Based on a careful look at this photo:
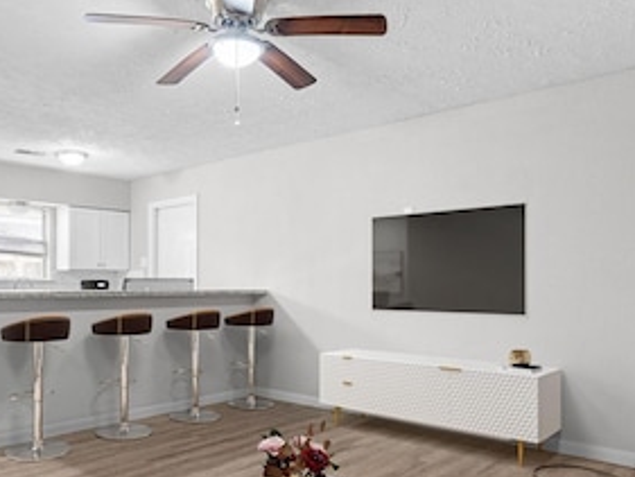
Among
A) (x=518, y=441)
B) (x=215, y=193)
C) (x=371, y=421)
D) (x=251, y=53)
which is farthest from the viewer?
(x=215, y=193)

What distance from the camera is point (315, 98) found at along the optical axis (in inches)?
178

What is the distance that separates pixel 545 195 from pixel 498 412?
5.17 ft

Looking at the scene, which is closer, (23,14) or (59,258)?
(23,14)

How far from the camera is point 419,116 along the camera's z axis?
504cm

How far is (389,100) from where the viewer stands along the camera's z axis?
181 inches

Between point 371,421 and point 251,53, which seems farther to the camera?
point 371,421

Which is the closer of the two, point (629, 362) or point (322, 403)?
point (629, 362)

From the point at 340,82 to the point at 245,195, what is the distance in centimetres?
240

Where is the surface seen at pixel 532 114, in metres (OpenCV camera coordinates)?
(1.51, -0.87, 4.50)

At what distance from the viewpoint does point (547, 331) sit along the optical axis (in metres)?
4.36

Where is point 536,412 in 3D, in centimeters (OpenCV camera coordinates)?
(138, 113, 386)

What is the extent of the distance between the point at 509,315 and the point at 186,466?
2.60 m

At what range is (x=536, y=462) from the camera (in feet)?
13.1

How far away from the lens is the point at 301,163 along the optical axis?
19.1 feet

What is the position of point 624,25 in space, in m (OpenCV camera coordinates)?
(1.64, -1.13, 3.48)

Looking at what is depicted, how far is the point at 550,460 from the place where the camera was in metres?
4.05

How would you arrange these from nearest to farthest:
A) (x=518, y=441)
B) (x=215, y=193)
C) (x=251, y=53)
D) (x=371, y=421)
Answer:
(x=251, y=53) < (x=518, y=441) < (x=371, y=421) < (x=215, y=193)

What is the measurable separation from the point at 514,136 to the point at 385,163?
1.10 meters

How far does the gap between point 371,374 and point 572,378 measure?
141cm

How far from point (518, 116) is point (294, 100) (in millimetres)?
1643

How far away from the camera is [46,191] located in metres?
6.84

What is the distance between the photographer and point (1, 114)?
464 centimetres
